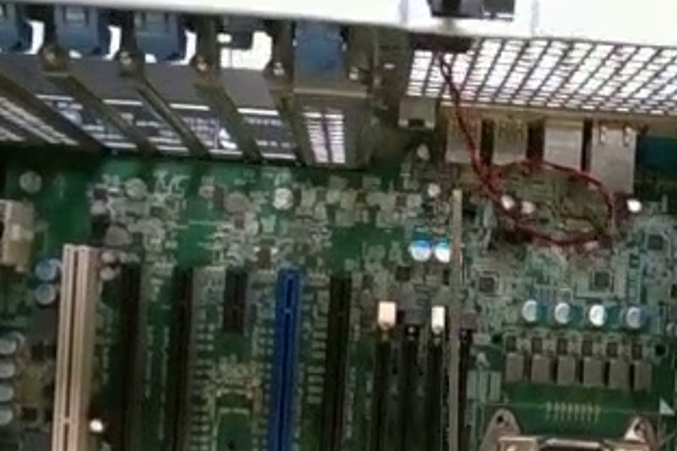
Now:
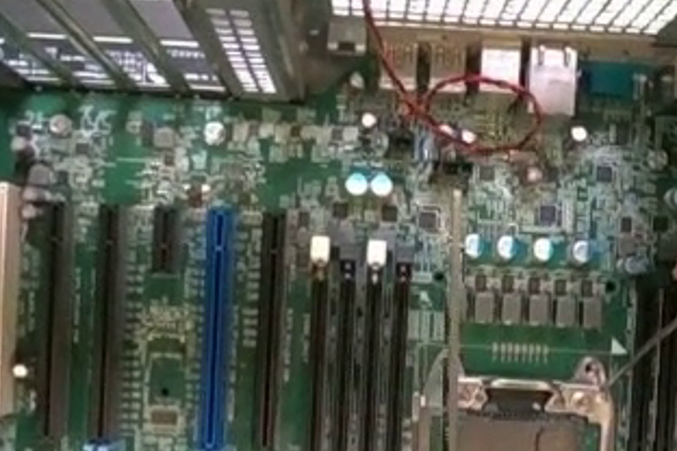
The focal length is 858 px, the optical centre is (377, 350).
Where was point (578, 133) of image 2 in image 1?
[633, 205]
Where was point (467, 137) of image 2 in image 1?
[527, 208]
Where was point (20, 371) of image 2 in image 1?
[96, 426]
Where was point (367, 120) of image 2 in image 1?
[432, 190]
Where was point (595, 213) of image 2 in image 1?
[646, 280]
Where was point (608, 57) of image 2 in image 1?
[663, 134]
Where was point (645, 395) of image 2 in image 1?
out of view
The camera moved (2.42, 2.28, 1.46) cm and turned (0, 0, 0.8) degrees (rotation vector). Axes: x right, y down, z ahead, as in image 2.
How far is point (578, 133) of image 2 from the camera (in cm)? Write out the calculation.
In image 1: (633, 205)
Lens distortion: small
With the camera's turn undone = (633, 205) rotated by (0, 0, -0.8) degrees = (631, 201)
Parallax in y = 201 - 133 = 68 px
Pixels from centre = 201 - 350 = -149 px
Depth = (focal length × move down - pixels from centre × move ahead) / parallax = (858 × 2.28 - (-149) × 1.46) / 68 = (1956.24 - (-217.54)) / 68 = 2173.78 / 68 = 32.0 cm
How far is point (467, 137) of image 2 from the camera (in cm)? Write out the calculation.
In image 1: (527, 208)
Lens distortion: small
With the camera's turn undone = (527, 208) rotated by (0, 0, -0.8) degrees = (525, 206)
Parallax in y = 206 - 137 = 69 px
Pixels from centre = 206 - 350 = -144 px
Depth = (focal length × move down - pixels from centre × move ahead) / parallax = (858 × 2.28 - (-144) × 1.46) / 69 = (1956.24 - (-210.24)) / 69 = 2166.48 / 69 = 31.4 cm
